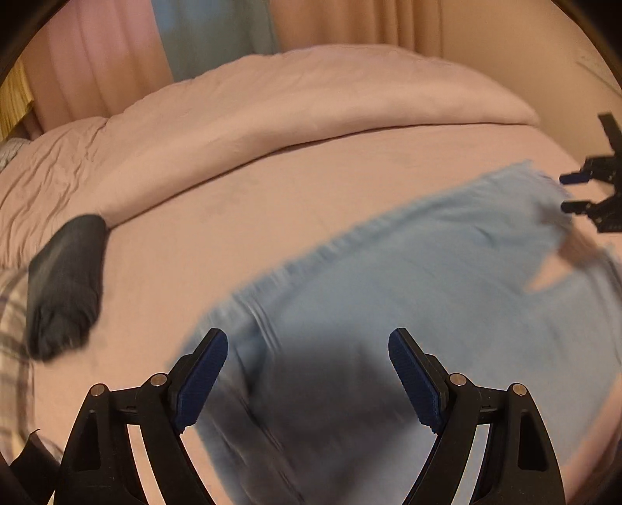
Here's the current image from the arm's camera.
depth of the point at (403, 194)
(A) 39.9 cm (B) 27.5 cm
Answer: B
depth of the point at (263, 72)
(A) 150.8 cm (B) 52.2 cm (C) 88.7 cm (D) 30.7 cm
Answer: B
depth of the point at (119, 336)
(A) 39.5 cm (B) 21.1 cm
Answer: B
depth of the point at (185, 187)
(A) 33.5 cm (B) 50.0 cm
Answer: A
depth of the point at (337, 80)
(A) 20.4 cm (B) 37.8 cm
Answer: B
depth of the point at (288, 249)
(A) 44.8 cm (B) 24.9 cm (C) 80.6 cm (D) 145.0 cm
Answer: B
